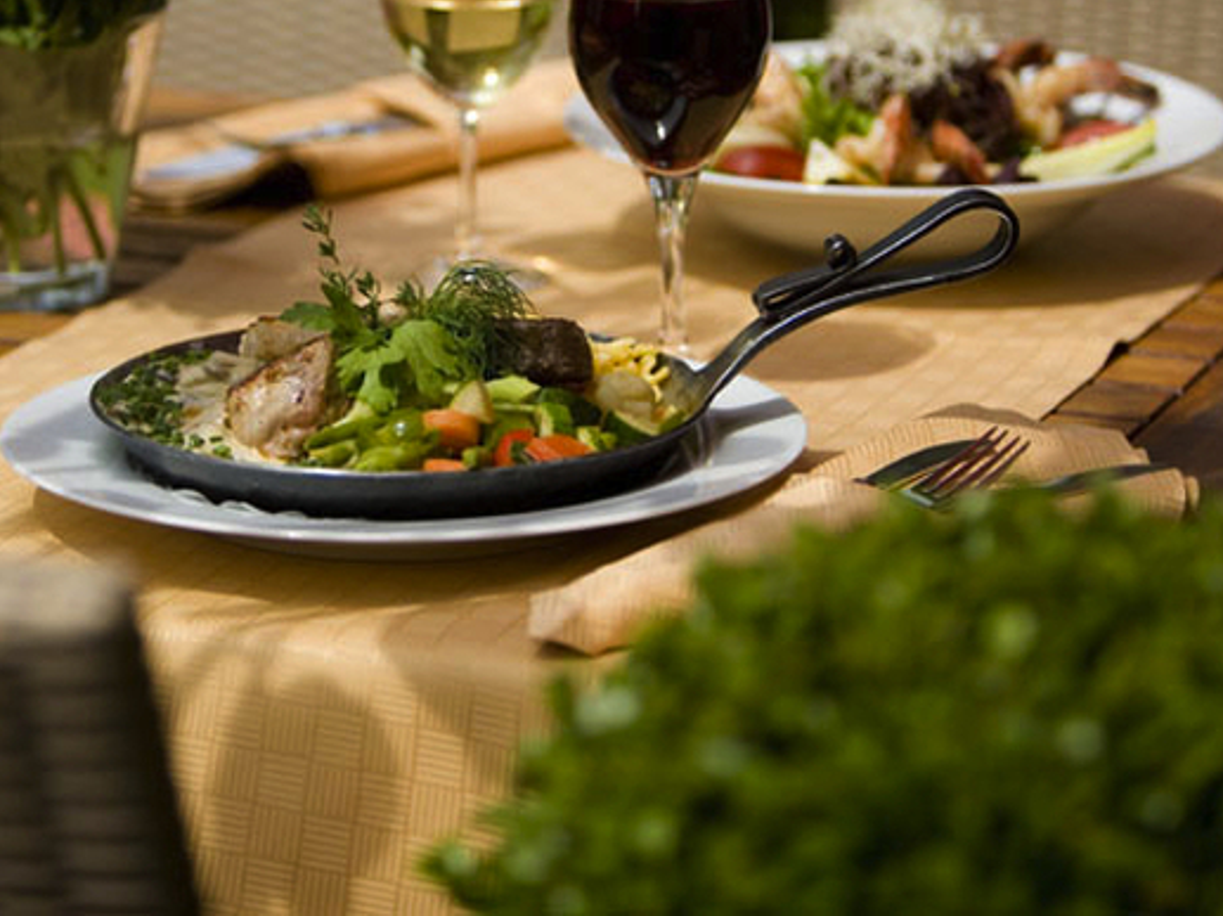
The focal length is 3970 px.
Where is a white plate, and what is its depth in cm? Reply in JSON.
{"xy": [126, 491], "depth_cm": 141.0}
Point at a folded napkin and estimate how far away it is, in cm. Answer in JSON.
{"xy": [822, 505], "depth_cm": 138.9}
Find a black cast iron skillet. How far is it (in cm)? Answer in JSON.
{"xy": [602, 465], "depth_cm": 139.1}
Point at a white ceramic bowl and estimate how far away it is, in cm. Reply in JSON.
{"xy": [895, 207], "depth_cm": 171.8}
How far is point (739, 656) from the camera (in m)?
1.03
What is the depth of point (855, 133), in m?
1.84
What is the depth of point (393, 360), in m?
1.41
